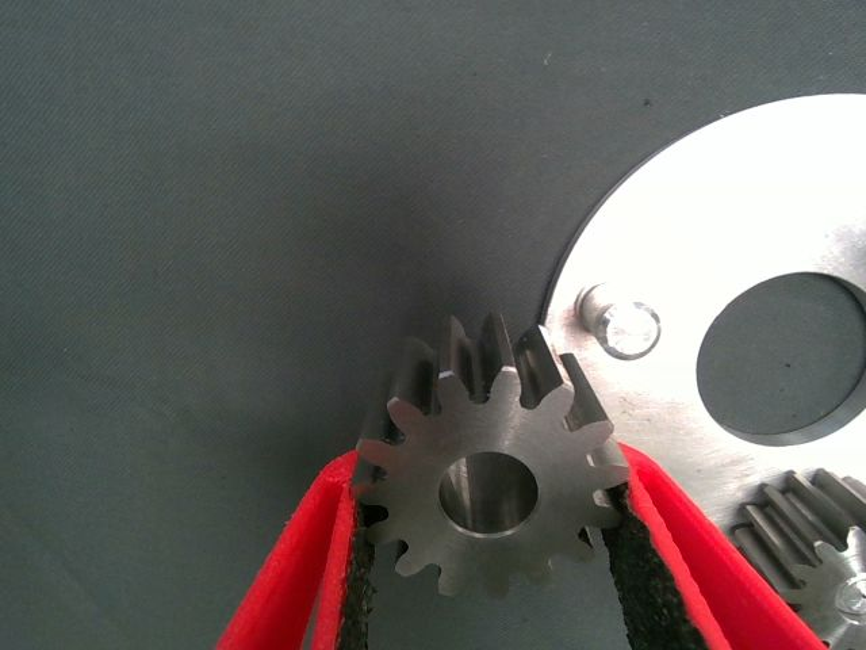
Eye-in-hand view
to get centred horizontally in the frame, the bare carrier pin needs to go left.
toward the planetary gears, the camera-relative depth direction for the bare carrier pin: closer
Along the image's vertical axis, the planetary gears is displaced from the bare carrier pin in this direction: down.
